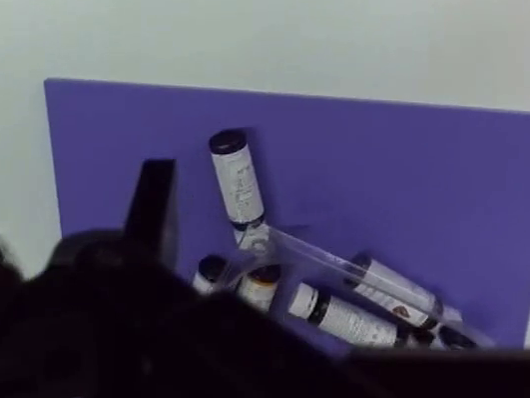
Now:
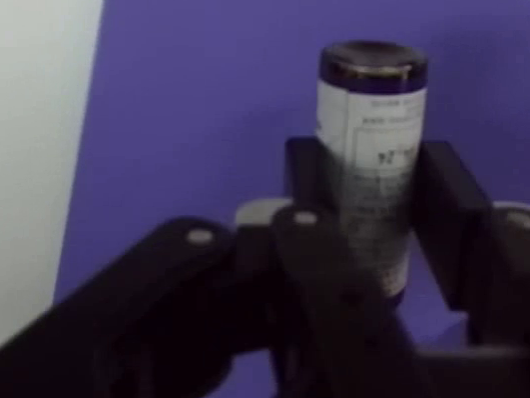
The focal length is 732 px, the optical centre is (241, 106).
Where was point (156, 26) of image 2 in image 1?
[74, 132]
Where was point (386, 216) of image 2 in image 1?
moved
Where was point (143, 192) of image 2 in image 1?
[90, 206]
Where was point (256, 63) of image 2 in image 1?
[123, 141]
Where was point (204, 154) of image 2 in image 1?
[112, 185]
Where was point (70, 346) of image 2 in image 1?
on the gripper
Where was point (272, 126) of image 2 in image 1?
[139, 168]
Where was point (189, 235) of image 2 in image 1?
on the gripper
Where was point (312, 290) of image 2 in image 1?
on the gripper
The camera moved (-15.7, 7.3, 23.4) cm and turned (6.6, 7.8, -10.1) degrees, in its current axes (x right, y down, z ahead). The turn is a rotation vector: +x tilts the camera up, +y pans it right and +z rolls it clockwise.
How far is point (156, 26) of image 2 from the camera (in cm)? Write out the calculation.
Same point in image 1: (74, 132)
Lens distortion: small
Without the rotation = (74, 132) rotated by (-6.6, -7.8, 10.1) degrees = (-46, 179)
Shift in x = -46 - 156 = -202 px
Pixels from centre = -46 - 241 = -287 px
Depth = (focal length * move right - pixels from centre * move ahead) / shift = (732 * (-15.7) - (-287) * 23.4) / (-202) = (-11492.4 - (-6715.8)) / (-202) = -4776.6 / (-202) = 23.6 cm
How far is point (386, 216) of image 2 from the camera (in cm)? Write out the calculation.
Same point in image 1: it moved, so can't triangulate
Depth ~ 16.5 cm
